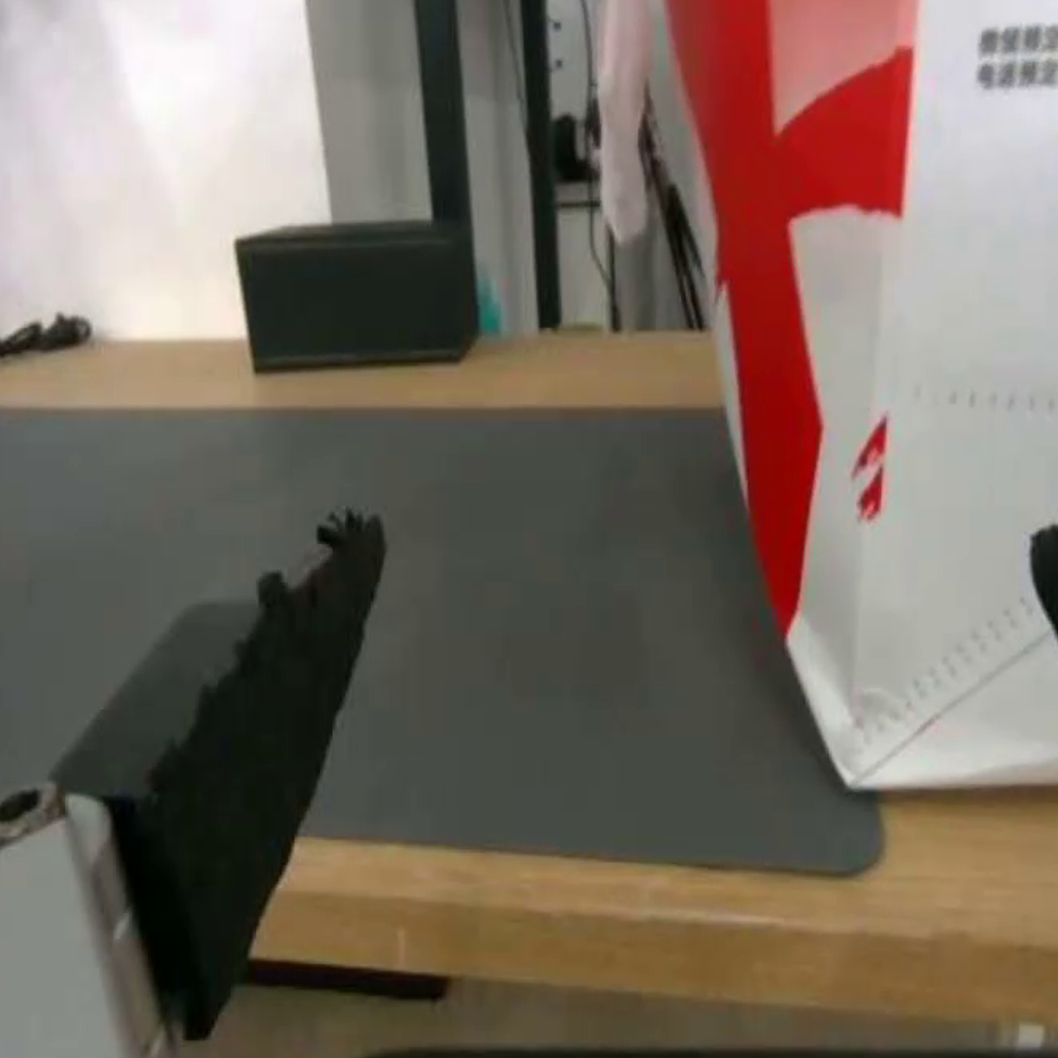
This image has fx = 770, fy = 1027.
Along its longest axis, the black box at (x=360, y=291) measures 0.221 m.
